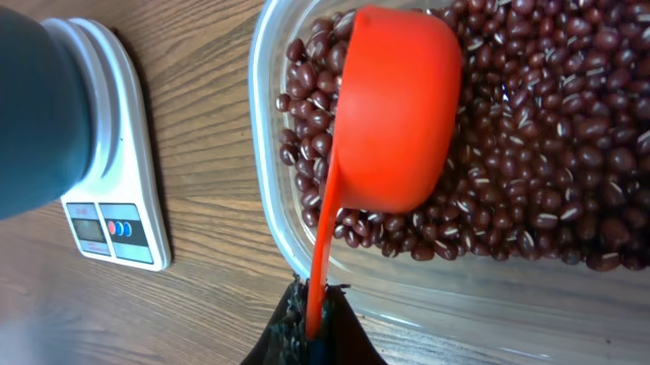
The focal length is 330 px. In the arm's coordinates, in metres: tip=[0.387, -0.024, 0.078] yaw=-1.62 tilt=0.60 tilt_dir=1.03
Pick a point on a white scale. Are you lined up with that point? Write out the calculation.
White scale: pixel (112, 207)
Spot straight below the gripper: (410, 226)
Gap right in the picture ≈ -0.258 m
Gap up in the picture ≈ -0.020 m (measured parallel to the ground, though from here the point appears above the landing spot)
Picture right, in the arm's axes = (cos(yaw), sin(yaw)) = (cos(-1.62), sin(-1.62)) = (-0.049, -0.999)
Picture up, in the arm's axes = (-sin(yaw), cos(yaw)) = (0.999, -0.049)
Move = gap right × picture right + gap up × picture up = -0.258 × (-0.049, -0.999) + (-0.020) × (0.999, -0.049) = (-0.007, 0.259) m
Goal = tip + move = (0.387, -0.024) + (-0.007, 0.259) = (0.380, 0.235) m
Distance to move = √((-0.007)² + 0.259²) = 0.259 m
Lined up (within 0.02 m)? 0.259 ≥ 0.02, so no
